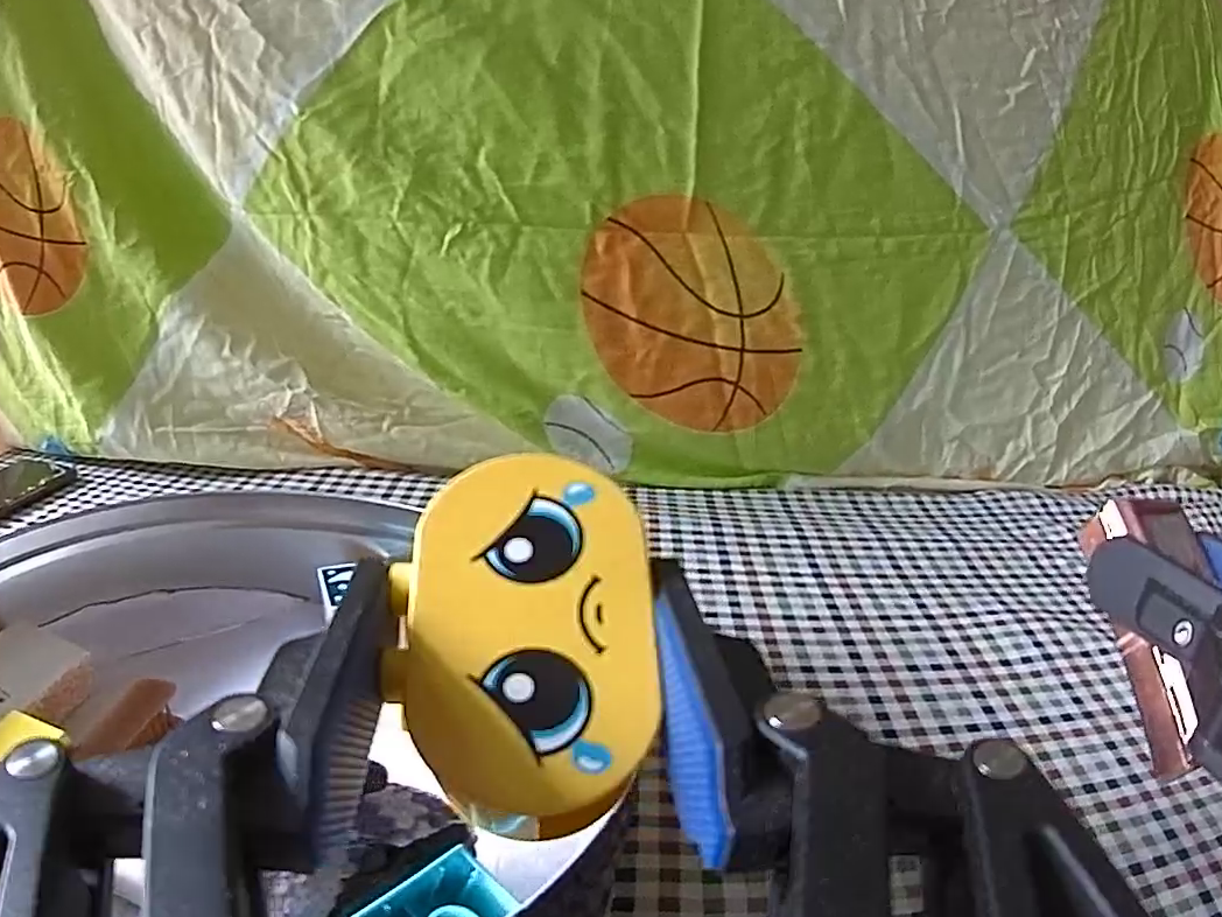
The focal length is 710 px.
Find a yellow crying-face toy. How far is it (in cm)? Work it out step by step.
Position in the image: (525, 671)
Opposite edges: (401, 646), (654, 646)
Size in the image = 654 - 401 = 253 px
Real size ≈ 3.8 cm
Depth = focal length * real size / size in the image = 710 * 3.8 / 253 = 10.7 cm
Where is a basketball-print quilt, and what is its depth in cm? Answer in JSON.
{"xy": [434, 44], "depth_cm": 41.6}
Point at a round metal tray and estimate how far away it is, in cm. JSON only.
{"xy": [240, 560], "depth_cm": 31.5}
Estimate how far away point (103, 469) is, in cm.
51.1
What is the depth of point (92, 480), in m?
0.485
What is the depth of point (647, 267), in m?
0.450
